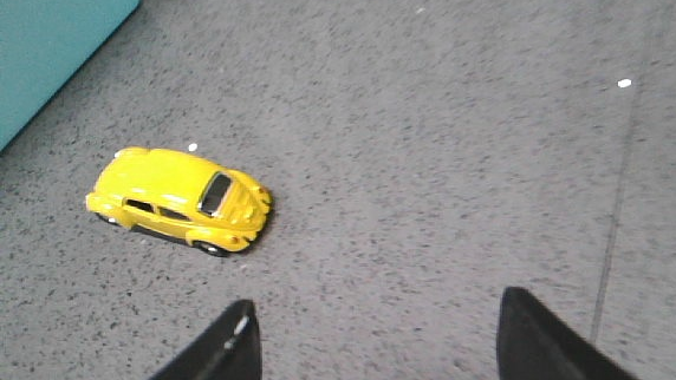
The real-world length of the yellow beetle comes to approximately 10 centimeters.
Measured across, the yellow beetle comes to 5 centimeters.
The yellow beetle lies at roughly 31 centimeters from the camera.
